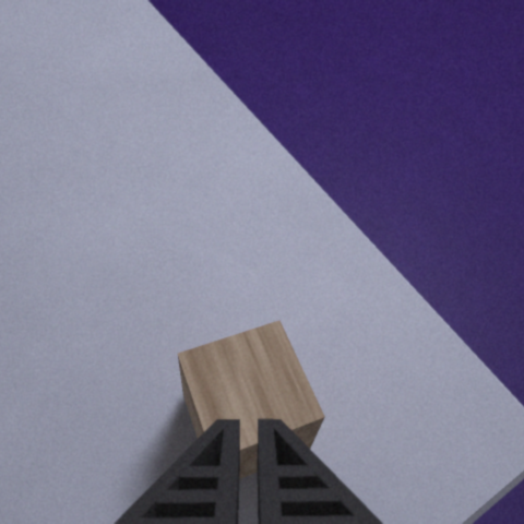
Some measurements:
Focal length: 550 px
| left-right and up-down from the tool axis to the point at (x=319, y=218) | right by 1.2 in and up by 1.0 in |
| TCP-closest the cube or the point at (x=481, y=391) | the cube |
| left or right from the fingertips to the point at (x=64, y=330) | left |
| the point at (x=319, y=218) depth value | 9.3 in |
